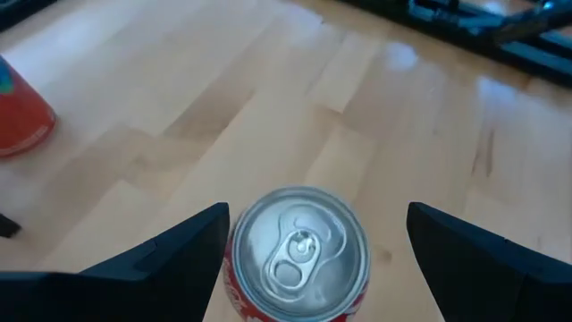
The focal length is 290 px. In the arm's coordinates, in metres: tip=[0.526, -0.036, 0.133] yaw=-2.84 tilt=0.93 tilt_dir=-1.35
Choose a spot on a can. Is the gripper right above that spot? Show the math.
Can: pixel (297, 259)
Where the gripper would land: (308, 227)
Gap right in the picture ≈ -0.005 m
Gap up in the picture ≈ -0.014 m
Picture right, in the arm's axes = (cos(yaw), sin(yaw)) = (cos(-2.84), sin(-2.84)) = (-0.955, -0.297)
Picture up, in the arm's axes = (-sin(yaw), cos(yaw)) = (0.297, -0.955)
Move = gap right * picture right + gap up * picture up = -0.005 * (-0.955, -0.297) + (-0.014) * (0.297, -0.955) = (0.001, 0.015) m
Target = tip + move = (0.526, -0.036) + (0.001, 0.015) = (0.527, -0.021) m
Length of the move = sqrt(0.001^2 + 0.015^2) = 0.015 m
Lined up (within 0.02 m)? 0.015 < 0.02, so yes
